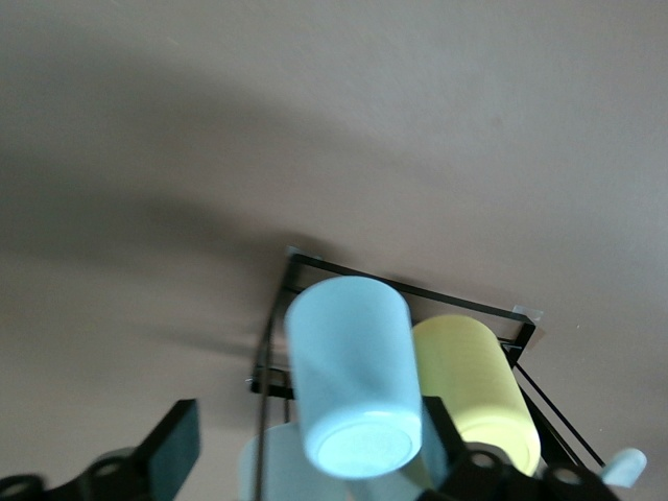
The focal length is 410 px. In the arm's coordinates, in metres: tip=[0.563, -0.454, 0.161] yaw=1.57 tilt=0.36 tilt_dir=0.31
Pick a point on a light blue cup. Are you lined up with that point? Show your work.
Light blue cup: pixel (350, 377)
Going straight down, the gripper lands at: (304, 319)
Gap right in the image ≈ 0.020 m
Gap up in the image ≈ -0.008 m
Image right, in the arm's axes = (cos(yaw), sin(yaw)) = (cos(1.57), sin(1.57)) = (0.001, 1.000)
Image up, in the arm's axes = (-sin(yaw), cos(yaw)) = (-1.000, 0.001)
Move = gap right × image right + gap up × image up = 0.020 × (0.001, 1.000) + (-0.008) × (-1.000, 0.001) = (0.008, 0.020) m
Goal = tip + move = (0.563, -0.454) + (0.008, 0.020) = (0.571, -0.434) m
Distance to move = √(0.008² + 0.020²) = 0.022 m
Lined up (within 0.02 m)? 0.022 ≥ 0.02, so no
